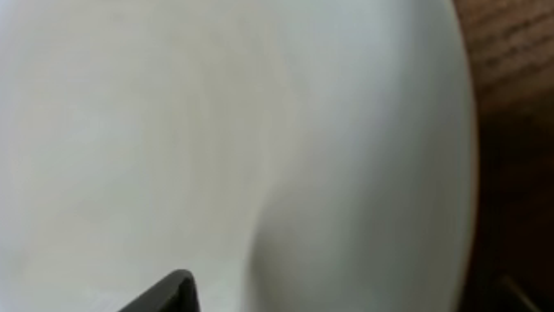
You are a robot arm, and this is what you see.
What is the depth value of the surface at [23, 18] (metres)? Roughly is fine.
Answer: Somewhere near 0.16 metres.
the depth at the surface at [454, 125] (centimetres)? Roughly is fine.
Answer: Maybe 11 centimetres.
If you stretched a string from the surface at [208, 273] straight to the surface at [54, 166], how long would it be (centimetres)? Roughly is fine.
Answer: About 5 centimetres, straight-line.
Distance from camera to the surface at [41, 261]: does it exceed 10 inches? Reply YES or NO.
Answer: NO.
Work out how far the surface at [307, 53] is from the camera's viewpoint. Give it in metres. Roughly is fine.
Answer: About 0.12 metres.
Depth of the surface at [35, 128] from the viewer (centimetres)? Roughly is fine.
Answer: Its depth is about 16 centimetres.
